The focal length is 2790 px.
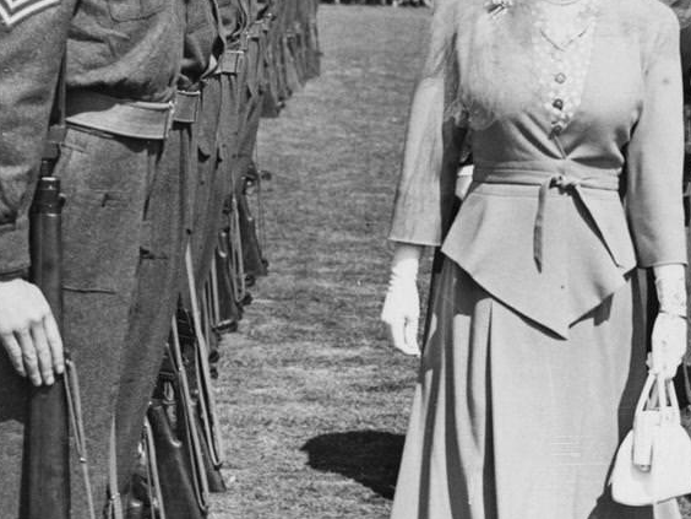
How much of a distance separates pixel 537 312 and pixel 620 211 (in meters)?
0.32

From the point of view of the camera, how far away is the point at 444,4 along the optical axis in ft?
20.6

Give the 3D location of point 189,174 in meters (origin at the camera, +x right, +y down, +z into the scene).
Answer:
(-0.39, -0.21, 6.99)

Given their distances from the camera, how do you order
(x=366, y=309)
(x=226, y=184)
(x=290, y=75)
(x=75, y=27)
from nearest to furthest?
(x=75, y=27)
(x=226, y=184)
(x=366, y=309)
(x=290, y=75)

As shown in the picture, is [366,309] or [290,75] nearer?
[366,309]

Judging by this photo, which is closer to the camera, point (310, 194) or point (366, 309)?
point (366, 309)

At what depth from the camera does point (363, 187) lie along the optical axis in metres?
18.1

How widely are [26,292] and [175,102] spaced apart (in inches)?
56.5

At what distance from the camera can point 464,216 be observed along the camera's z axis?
623 centimetres

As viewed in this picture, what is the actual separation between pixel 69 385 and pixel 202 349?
10.7 ft

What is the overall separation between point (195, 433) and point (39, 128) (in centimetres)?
322

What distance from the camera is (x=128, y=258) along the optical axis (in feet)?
19.7

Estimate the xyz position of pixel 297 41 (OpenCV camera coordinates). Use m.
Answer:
(-0.43, -1.95, 25.03)

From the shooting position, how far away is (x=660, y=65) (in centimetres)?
621

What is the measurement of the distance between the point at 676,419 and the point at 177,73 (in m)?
1.32

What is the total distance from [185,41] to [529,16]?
135cm

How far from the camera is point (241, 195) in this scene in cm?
1285

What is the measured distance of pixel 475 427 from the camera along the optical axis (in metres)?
6.15

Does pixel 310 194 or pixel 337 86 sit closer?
pixel 310 194

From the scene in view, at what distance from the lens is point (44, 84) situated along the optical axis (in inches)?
219

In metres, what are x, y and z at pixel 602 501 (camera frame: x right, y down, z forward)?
(0.57, 0.54, 6.21)

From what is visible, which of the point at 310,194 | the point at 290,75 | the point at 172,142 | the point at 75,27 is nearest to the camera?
the point at 75,27

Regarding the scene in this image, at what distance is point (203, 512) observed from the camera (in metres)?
8.45
